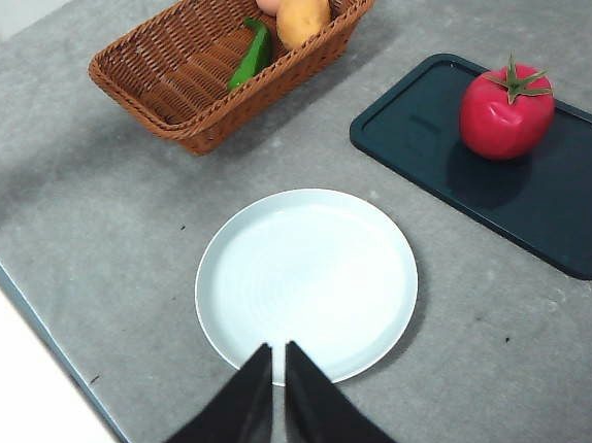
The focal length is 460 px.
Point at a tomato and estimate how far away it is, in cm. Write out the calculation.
Pixel: (505, 112)
Opposite edges: (484, 156), (529, 66)
Size in pixels = sqrt((529 - 484)**2 + (156 - 66)**2) = 101 px
True size ~ 8.4 cm
Distance = focal length * true size / size in pixels = 460 * 8.4 / 101 = 38.3 cm
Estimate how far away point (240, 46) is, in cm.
58.8
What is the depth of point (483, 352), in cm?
35.1
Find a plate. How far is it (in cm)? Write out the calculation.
Pixel: (306, 281)
Opposite edges: (195, 286), (417, 286)
Size in pixels = 417 - 195 = 222 px
True size ~ 18.5 cm
Distance = focal length * true size / size in pixels = 460 * 18.5 / 222 = 38.3 cm
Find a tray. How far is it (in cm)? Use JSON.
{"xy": [547, 206], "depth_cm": 40.1}
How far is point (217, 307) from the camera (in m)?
0.399
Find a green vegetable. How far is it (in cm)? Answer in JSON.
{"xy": [250, 58], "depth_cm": 51.3}
